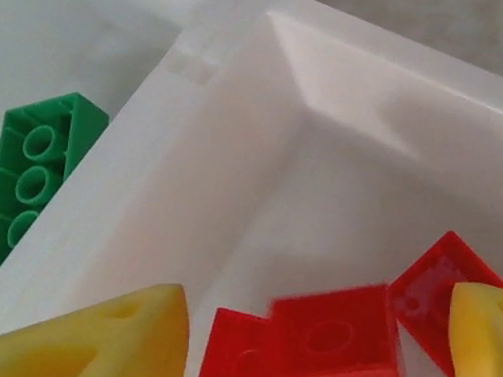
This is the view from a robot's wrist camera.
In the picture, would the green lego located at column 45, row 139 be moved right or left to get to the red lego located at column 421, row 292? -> Right.
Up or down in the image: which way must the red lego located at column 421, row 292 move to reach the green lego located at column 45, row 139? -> Up.
